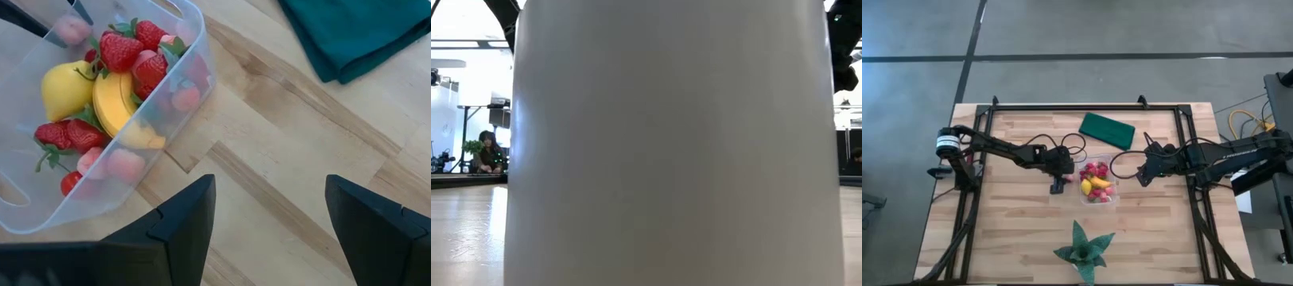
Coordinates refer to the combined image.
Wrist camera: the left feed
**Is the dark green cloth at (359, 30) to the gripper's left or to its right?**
Right for the dark green cloth at (359, 30).

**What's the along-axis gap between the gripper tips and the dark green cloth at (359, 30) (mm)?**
Looks like 175 millimeters.

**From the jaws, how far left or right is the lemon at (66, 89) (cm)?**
Approximately 17.9 centimeters left.

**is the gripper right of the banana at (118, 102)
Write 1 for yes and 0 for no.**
1

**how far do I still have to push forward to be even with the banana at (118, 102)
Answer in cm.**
Roughly 13.2 centimeters.

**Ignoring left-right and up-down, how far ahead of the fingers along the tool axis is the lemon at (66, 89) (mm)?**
The lemon at (66, 89) is 139 millimeters ahead.

